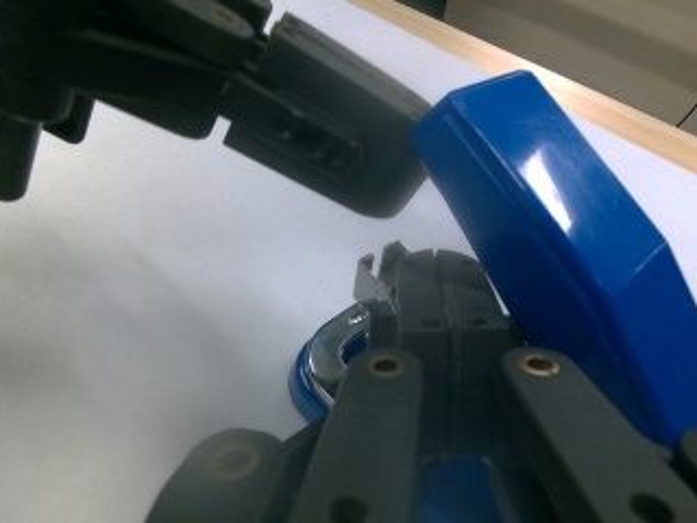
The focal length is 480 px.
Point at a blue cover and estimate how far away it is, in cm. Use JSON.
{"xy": [576, 262], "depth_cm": 6.8}
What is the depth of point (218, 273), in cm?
16.4
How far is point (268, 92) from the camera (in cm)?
8.0
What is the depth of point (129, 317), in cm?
14.8
